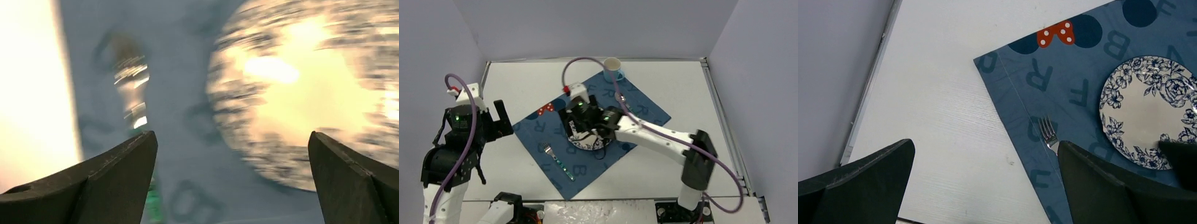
Prompt: How far does the arm still need to advance before the fingertips are even with the fork at (131, 84) (cm)? Leave out the unit.
Response: 13.1

Prompt: gripper has to go right for the fork at (131, 84)? (yes/no)
Response: No.

